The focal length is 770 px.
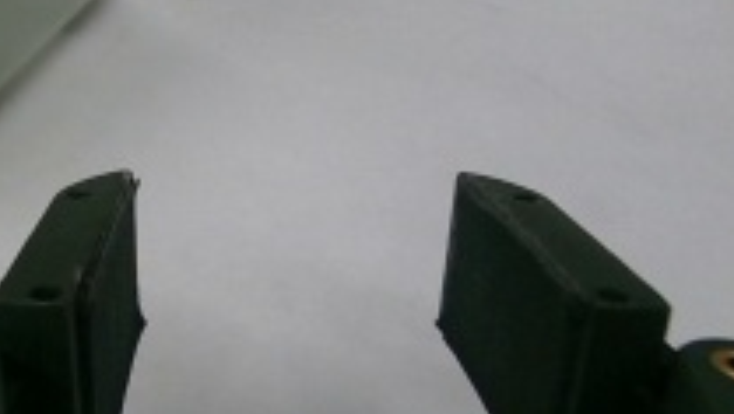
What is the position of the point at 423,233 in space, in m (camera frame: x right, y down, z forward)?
(0.011, 0.006, 0.171)

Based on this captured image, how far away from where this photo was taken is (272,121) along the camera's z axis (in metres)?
0.20

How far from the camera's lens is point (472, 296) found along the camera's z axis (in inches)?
3.86

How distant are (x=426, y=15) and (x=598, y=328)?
0.17 meters

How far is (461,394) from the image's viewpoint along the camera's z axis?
0.472ft

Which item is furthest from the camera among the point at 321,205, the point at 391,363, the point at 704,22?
the point at 704,22

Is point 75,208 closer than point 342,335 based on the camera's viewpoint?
Yes

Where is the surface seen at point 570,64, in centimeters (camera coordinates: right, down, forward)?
(5.4, -3.9, 22.2)

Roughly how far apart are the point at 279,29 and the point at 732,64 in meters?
0.12

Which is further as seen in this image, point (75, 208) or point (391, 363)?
point (391, 363)

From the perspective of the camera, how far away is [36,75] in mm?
201

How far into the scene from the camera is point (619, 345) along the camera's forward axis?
76 millimetres

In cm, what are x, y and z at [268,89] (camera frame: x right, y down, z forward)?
(-2.7, -3.2, 20.4)

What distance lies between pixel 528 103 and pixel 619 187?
3.4 cm

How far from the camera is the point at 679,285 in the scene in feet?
0.55

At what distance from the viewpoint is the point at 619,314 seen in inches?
2.94

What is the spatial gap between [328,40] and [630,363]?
0.16m

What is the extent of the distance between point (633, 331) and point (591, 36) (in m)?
0.17

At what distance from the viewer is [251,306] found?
15.3cm

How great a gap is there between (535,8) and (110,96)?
0.13 metres

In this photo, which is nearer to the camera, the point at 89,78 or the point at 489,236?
the point at 489,236

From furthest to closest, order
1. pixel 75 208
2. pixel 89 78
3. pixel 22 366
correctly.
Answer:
pixel 89 78, pixel 75 208, pixel 22 366

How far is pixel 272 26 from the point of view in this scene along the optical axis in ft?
0.74
